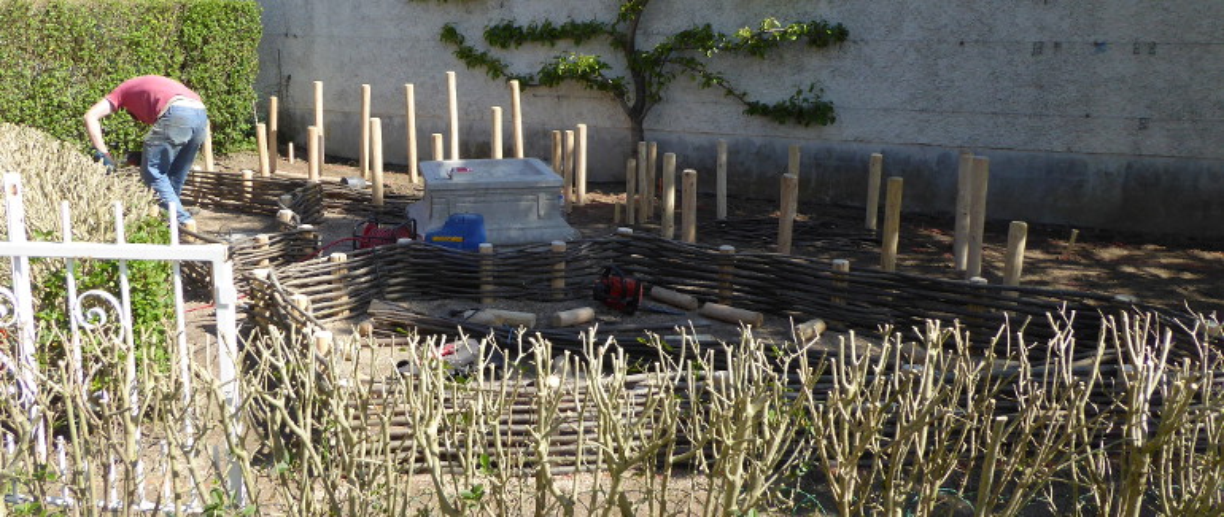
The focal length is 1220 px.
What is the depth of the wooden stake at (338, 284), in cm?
721.1
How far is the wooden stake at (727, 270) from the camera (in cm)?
764.8
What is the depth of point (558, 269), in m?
7.86
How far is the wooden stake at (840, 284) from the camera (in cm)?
717.4
